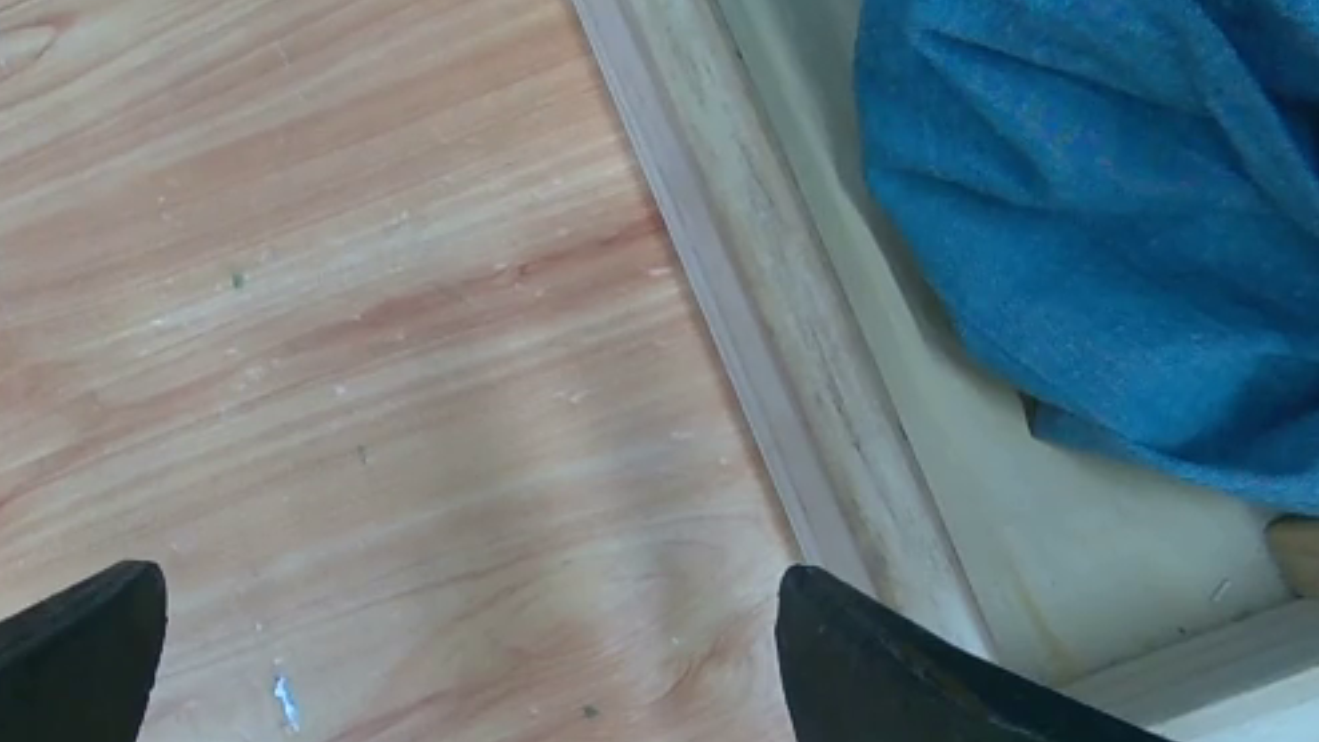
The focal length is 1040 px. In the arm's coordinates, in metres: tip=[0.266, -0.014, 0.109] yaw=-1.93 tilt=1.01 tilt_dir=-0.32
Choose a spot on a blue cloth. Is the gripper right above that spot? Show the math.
Blue cloth: pixel (1114, 44)
Where the gripper would land: (509, 599)
Error right in the picture ≈ 0.102 m
Error up in the picture ≈ 0.086 m
Picture right, in the arm's axes = (cos(yaw), sin(yaw)) = (cos(-1.93), sin(-1.93)) = (-0.352, -0.936)
Picture up, in the arm's axes = (-sin(yaw), cos(yaw)) = (0.936, -0.352)
Move = error right × picture right + error up × picture up = 0.102 × (-0.352, -0.936) + 0.086 × (0.936, -0.352) = (0.045, -0.126) m
Target = tip + move = (0.266, -0.014) + (0.045, -0.126) = (0.311, -0.140) m
Length of the move = √(0.045² + (-0.126)²) = 0.134 m
Lined up (within 0.02 m)? 0.134 ≥ 0.02, so no
